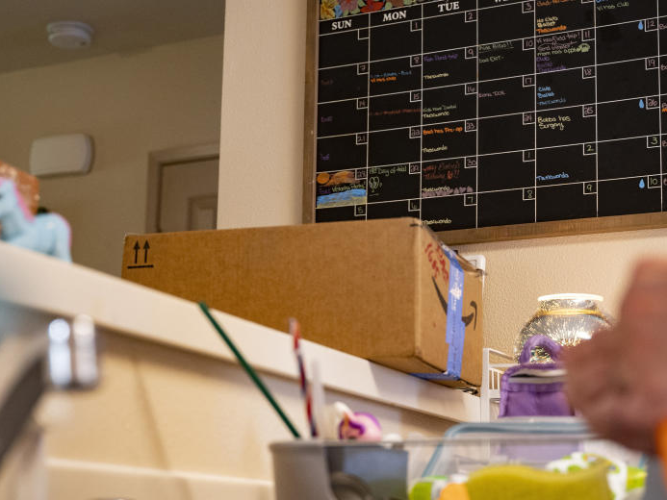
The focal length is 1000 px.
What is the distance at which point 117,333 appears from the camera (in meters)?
0.75

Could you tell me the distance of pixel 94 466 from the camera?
2.32 ft

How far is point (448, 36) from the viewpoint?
2171 millimetres

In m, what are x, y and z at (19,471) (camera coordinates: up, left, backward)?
(-0.11, 0.15, -0.49)

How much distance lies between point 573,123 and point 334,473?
4.66 feet

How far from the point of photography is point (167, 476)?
0.79 metres

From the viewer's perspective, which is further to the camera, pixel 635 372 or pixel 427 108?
pixel 427 108

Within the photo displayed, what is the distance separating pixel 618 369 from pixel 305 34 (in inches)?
78.0

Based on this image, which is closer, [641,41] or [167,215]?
[641,41]

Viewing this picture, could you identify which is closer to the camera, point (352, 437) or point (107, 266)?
point (352, 437)

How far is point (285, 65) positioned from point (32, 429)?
6.14ft

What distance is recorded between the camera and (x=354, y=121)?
2207 millimetres

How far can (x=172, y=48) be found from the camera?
3.64m

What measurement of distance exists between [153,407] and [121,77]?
309cm

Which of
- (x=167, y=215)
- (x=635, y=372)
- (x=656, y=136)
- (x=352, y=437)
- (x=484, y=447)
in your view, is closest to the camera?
(x=635, y=372)

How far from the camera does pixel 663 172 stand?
1.91 meters

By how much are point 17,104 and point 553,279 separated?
2.60 meters

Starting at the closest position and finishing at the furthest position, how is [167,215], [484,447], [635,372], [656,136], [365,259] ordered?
[635,372] < [484,447] < [365,259] < [656,136] < [167,215]

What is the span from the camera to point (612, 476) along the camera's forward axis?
2.71 feet

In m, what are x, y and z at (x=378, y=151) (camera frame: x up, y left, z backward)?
(0.21, -0.10, -2.18)

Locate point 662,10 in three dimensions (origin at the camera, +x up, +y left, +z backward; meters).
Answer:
(0.47, -0.65, -1.98)

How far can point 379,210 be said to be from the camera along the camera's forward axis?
7.06 feet

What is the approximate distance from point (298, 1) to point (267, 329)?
1508 mm
